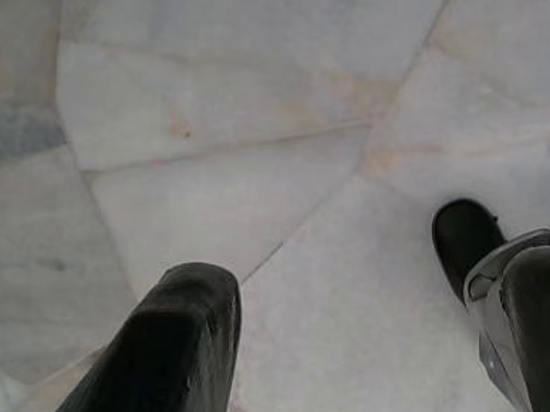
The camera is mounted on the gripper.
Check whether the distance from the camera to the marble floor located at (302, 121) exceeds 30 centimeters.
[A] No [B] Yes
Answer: B
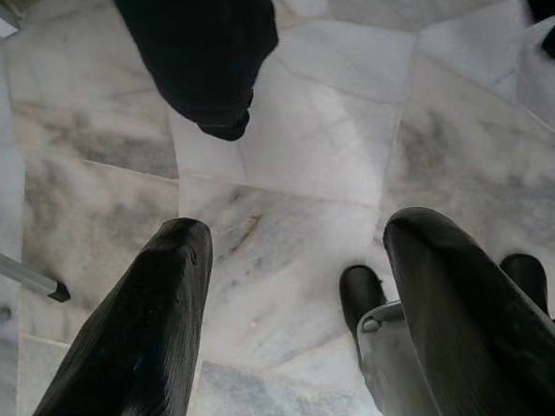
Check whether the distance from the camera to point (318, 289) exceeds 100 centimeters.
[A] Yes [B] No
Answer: B
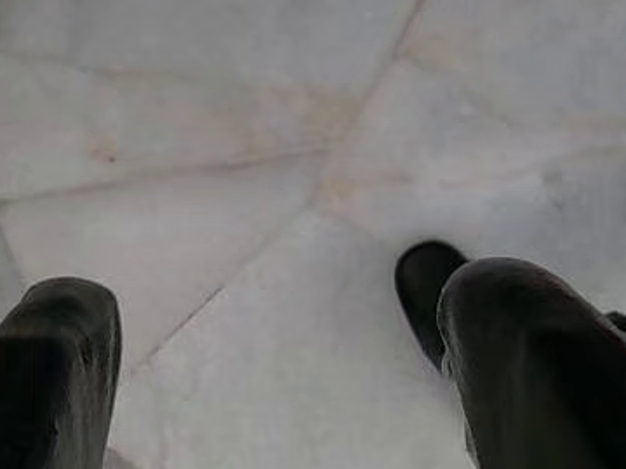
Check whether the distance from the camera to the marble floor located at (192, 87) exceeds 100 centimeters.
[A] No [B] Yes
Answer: A
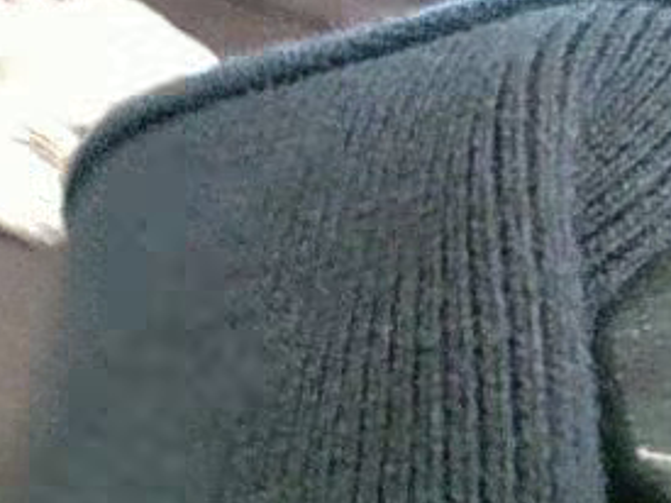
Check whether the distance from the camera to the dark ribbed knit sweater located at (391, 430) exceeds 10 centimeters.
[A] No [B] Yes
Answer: A
